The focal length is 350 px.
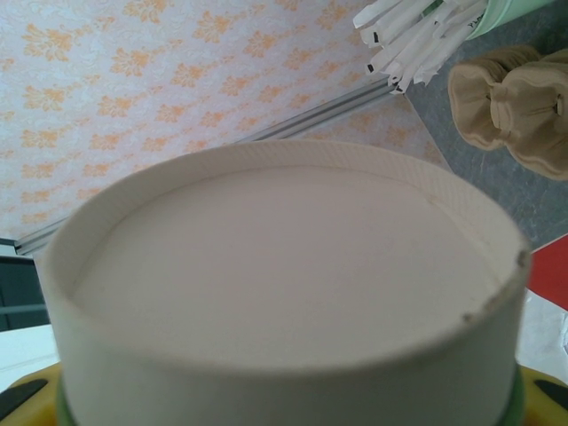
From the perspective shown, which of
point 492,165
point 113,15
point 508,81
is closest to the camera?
point 508,81

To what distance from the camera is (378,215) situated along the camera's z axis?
0.352 feet

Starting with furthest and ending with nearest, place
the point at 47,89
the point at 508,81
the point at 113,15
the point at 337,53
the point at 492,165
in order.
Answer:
the point at 337,53 → the point at 492,165 → the point at 47,89 → the point at 113,15 → the point at 508,81

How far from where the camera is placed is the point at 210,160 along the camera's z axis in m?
0.13

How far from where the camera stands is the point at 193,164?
12.9cm

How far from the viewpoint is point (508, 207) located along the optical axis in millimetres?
591

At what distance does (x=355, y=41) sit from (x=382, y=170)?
0.60m

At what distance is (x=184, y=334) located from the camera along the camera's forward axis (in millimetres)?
74

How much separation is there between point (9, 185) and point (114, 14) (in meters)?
0.40

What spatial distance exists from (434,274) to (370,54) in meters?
0.71

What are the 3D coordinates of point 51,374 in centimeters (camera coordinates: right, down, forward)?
(-4.7, 3.2, 6.8)

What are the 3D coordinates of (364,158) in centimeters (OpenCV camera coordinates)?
(2.8, -1.9, 12.9)

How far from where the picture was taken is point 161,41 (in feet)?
1.51

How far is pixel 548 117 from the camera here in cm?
35.2

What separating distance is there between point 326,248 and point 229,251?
27 mm

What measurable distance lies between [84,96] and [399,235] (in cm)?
53.7

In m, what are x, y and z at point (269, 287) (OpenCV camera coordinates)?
(-0.004, 0.019, 0.085)

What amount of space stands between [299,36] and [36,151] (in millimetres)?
465

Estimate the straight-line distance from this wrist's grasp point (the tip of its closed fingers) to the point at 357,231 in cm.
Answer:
3.6

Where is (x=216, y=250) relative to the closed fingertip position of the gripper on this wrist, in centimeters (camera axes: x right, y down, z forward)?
(-2.0, -2.4, 0.3)

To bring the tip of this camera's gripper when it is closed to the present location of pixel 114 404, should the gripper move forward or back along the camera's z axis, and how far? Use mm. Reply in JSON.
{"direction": "back", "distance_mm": 38}

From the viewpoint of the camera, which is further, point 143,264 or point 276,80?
point 276,80

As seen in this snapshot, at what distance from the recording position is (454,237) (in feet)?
0.32

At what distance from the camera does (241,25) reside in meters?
0.49

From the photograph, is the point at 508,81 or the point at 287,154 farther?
the point at 508,81

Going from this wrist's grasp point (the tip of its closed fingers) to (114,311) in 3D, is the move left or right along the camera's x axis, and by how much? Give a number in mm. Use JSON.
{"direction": "left", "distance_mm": 41}

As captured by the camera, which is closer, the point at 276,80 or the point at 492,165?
the point at 492,165
